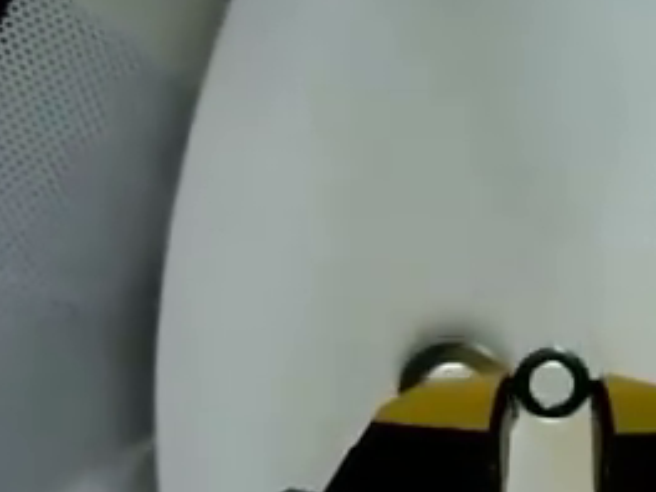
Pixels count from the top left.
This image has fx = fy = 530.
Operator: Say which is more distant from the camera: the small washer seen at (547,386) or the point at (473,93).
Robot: point at (473,93)
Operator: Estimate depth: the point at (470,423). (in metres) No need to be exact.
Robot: 0.09
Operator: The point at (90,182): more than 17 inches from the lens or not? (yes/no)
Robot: no
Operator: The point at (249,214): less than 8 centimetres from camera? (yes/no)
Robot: no
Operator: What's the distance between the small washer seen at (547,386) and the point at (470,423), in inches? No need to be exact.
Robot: 2
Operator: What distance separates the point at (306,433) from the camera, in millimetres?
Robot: 167
